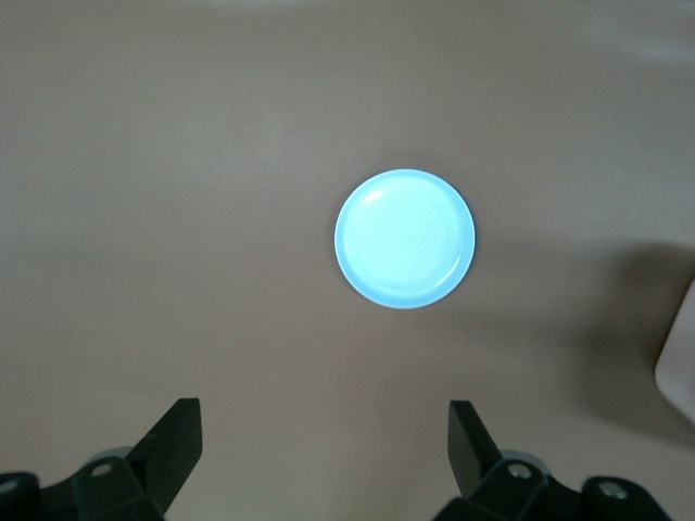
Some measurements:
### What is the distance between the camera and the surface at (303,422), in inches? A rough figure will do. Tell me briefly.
From the lens, the surface at (303,422) is about 25 inches away.

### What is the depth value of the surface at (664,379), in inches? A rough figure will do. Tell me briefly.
The surface at (664,379) sits 21 inches from the camera.

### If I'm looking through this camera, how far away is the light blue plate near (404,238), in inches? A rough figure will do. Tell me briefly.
From the viewpoint of this photo, the light blue plate near (404,238) is 23 inches away.

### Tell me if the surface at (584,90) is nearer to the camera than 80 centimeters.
yes

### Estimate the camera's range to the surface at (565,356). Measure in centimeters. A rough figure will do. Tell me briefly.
The distance from the camera to the surface at (565,356) is 58 centimeters.

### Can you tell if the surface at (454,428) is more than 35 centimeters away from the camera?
no

